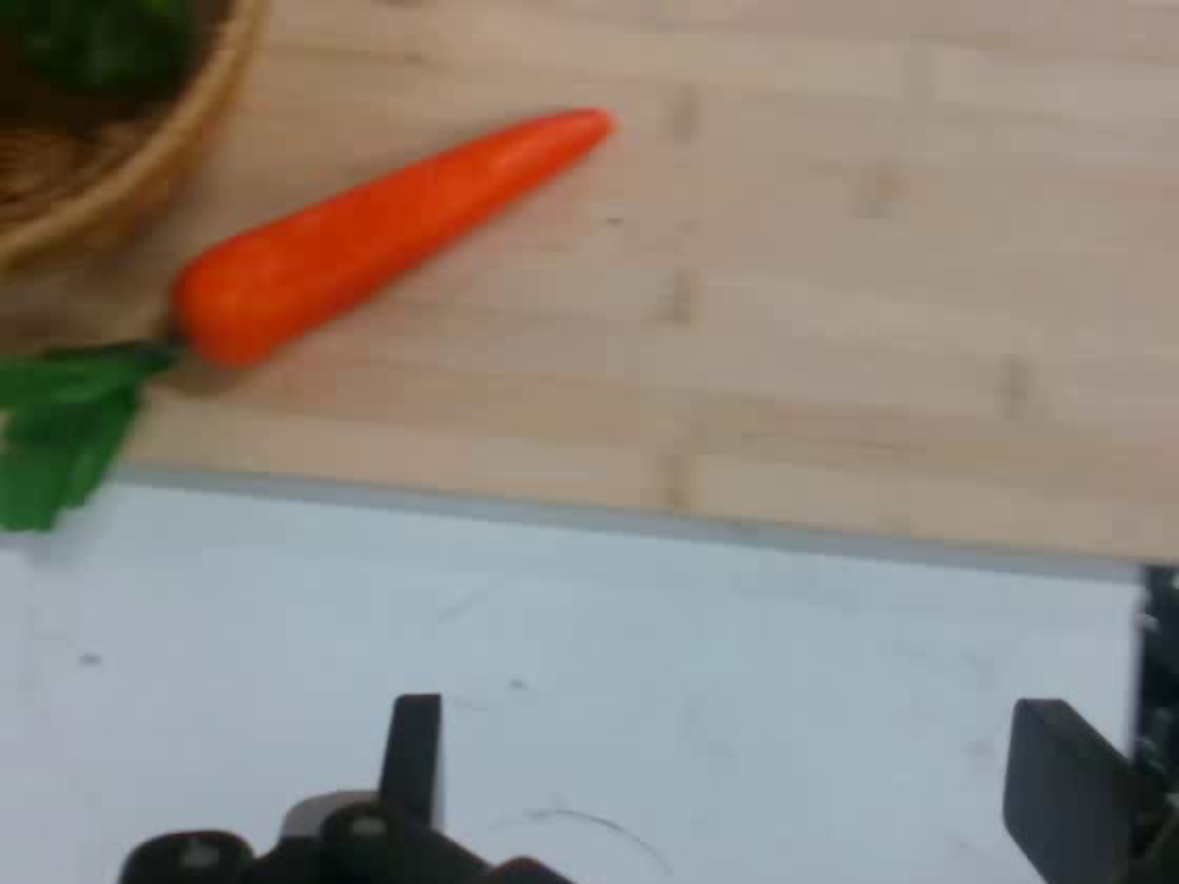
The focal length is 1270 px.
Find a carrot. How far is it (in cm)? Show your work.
Location: (274, 283)
Endpoints: (186, 332), (570, 112)
Size in pixels = √((570 - 186)² + (332 - 112)²) = 443 px
Physical size ≈ 15.7 cm
Depth = focal length × physical size / size in pixels = 1270 × 15.7 / 443 = 45.0 cm
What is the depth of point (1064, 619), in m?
0.442
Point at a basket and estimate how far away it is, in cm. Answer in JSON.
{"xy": [64, 173], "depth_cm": 45.4}
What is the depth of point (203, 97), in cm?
39.1
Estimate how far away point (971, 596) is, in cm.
44.4
